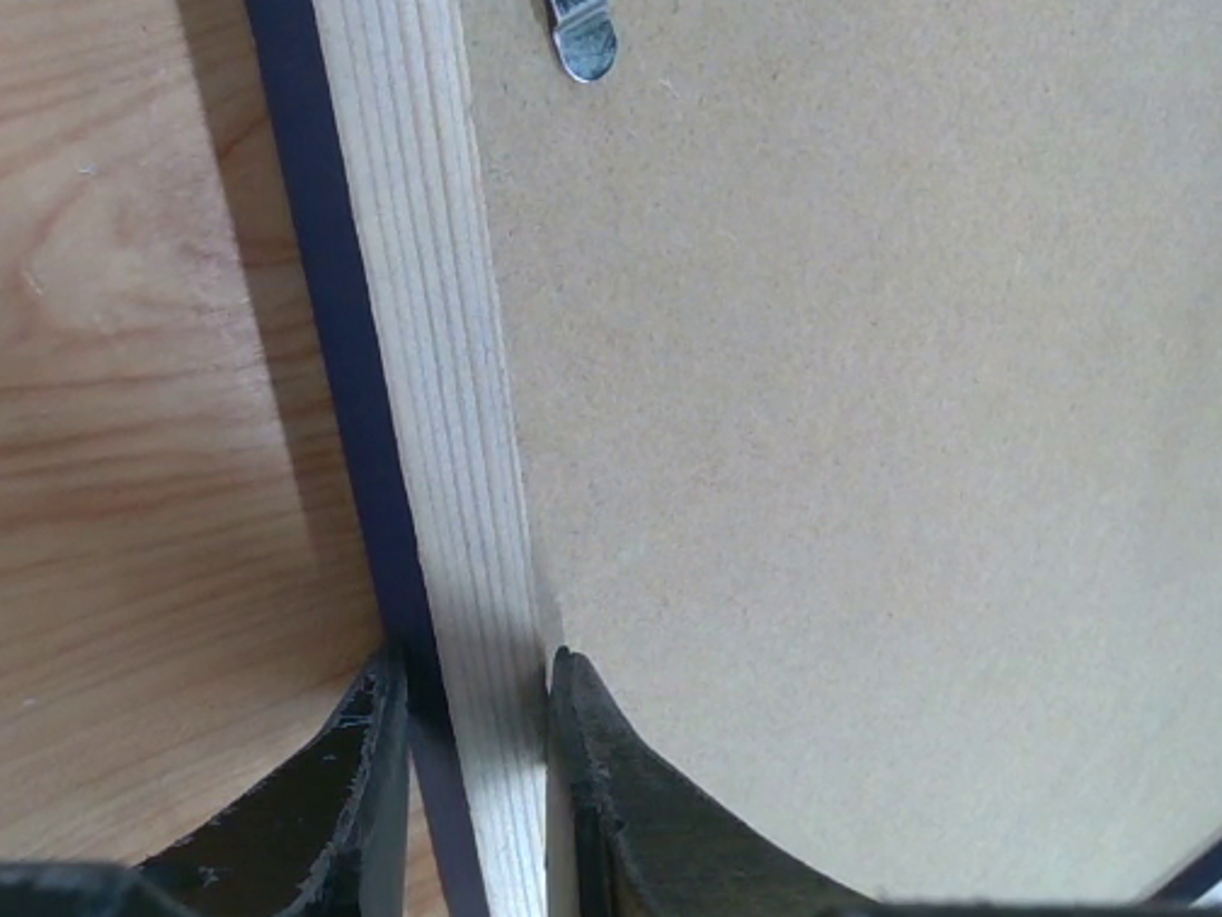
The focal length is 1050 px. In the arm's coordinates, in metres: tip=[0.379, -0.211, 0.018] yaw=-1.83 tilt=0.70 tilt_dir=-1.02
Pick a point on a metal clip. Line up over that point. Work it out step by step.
Metal clip: at (583, 42)
Going straight down, the gripper lands at: (482, 673)
Offset right in the image ≈ 0.014 m
Offset up in the image ≈ 0.081 m
Image right, in the arm's axes = (cos(yaw), sin(yaw)) = (cos(-1.83), sin(-1.83)) = (-0.256, -0.967)
Image up, in the arm's axes = (-sin(yaw), cos(yaw)) = (0.967, -0.256)
Move = offset right · image right + offset up · image up = 0.014 · (-0.256, -0.967) + 0.081 · (0.967, -0.256) = (0.075, -0.034) m
Goal = tip + move = (0.379, -0.211) + (0.075, -0.034) = (0.454, -0.245) m
Distance to move = √(0.075² + (-0.034)²) = 0.082 m
Lined up before moving (within 0.02 m)? 0.082 ≥ 0.02, so no
